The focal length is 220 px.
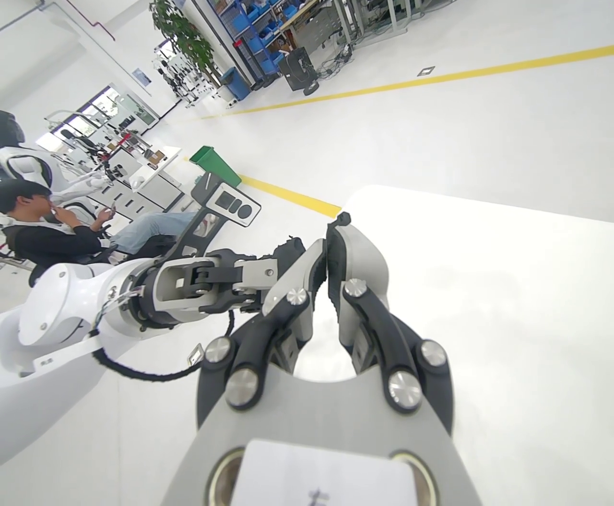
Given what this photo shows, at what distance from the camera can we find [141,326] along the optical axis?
18.5cm

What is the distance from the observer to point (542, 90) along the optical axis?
129.4 centimetres

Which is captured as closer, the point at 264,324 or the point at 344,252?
the point at 264,324

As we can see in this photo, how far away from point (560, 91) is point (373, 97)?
144.7 centimetres

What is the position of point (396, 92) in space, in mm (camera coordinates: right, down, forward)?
(686, -1394, 2060)

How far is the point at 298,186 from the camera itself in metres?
1.940

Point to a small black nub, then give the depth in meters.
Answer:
(342, 219), 0.115 meters

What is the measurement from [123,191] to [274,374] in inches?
145.00

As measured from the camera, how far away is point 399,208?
18.31 inches

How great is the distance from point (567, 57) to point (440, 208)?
1.931m

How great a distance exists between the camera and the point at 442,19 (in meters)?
2.401

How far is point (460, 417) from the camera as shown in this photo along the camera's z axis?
0.248m

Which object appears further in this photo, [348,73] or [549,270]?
[348,73]

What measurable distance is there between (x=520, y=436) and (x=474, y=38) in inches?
112.04

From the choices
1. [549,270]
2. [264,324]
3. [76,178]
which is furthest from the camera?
[76,178]

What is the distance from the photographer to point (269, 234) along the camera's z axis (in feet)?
5.720

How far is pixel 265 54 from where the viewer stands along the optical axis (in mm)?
3965

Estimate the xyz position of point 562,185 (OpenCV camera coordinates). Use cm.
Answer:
(107.8, -23.2, 97.0)
